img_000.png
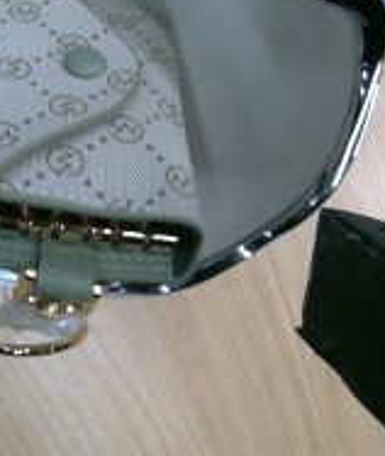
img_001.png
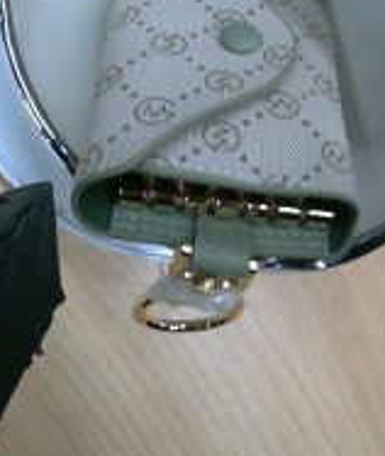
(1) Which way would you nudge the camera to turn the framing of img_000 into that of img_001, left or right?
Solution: left
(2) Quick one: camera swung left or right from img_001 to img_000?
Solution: right
